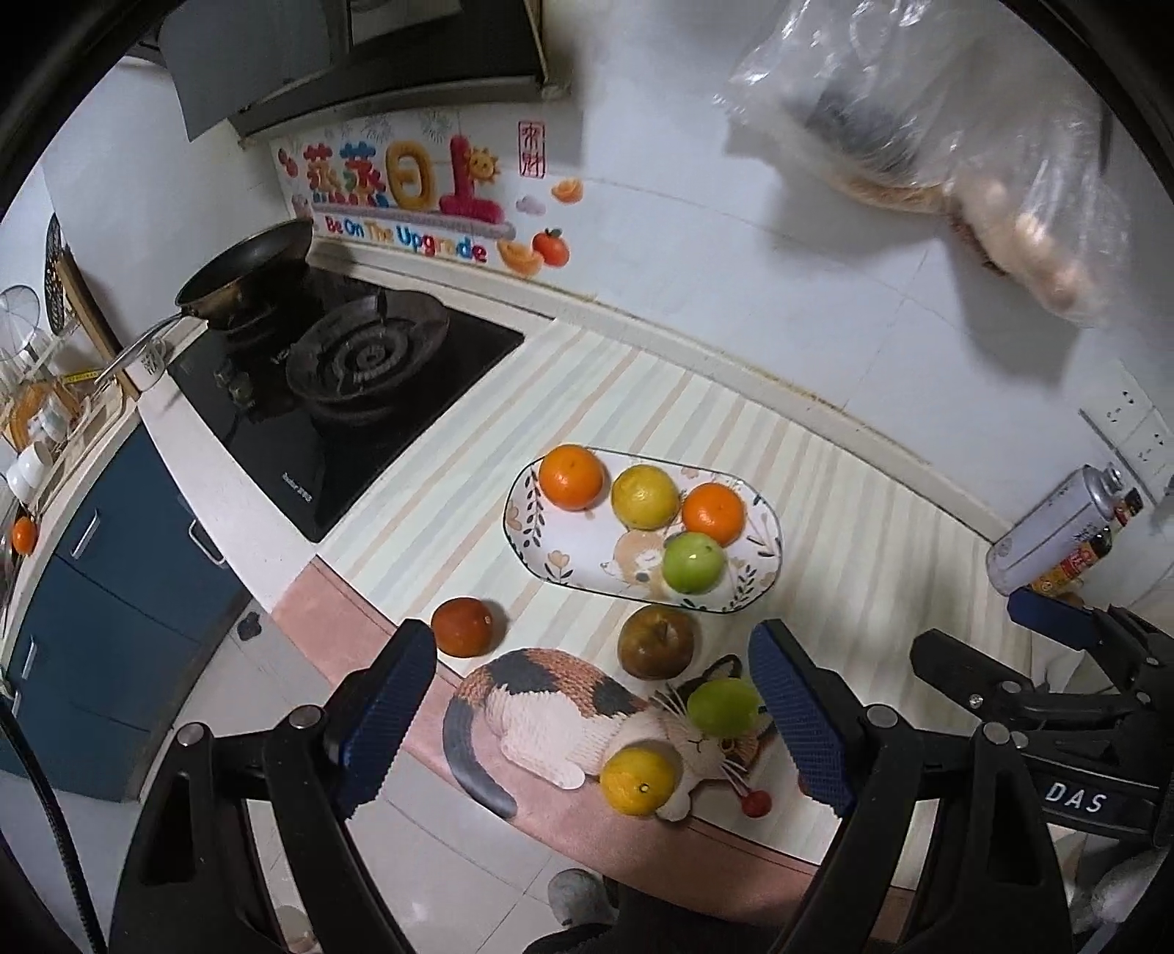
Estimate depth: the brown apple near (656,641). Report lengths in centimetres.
About 34.6 cm.
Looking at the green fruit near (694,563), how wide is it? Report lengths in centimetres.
5.7 cm wide.
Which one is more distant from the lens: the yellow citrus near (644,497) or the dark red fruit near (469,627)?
The yellow citrus.
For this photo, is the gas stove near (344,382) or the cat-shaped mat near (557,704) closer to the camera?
The cat-shaped mat is nearer the lens.
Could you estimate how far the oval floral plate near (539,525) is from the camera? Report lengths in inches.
17.7 in, roughly.
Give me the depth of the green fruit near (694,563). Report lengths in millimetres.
Somewhere near 377 mm.
